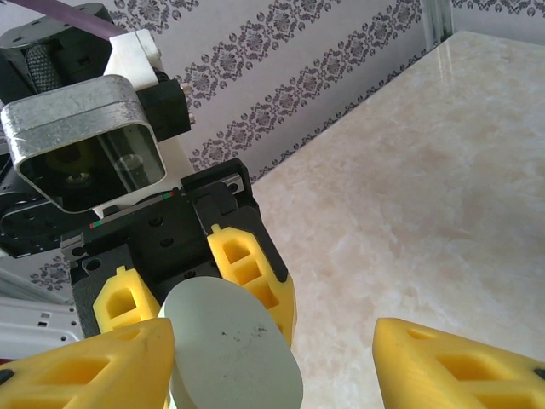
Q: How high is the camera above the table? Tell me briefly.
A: The camera is at 41.3 cm.
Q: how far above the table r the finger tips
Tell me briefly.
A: I'd estimate 33.0 cm.
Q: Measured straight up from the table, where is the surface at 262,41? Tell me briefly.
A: It's 19.4 cm up.
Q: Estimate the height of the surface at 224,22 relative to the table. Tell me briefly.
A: Its height is 25.8 cm.
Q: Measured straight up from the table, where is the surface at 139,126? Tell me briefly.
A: It's 37.5 cm up.
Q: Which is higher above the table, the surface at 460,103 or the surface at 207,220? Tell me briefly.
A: It's the surface at 207,220.
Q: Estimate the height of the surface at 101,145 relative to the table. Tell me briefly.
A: It's 37.8 cm up.
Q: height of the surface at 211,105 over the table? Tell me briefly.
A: It's 15.6 cm up.
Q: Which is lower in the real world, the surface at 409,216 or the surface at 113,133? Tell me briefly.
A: The surface at 409,216 is lower.
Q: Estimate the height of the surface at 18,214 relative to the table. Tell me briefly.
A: Its height is 34.5 cm.
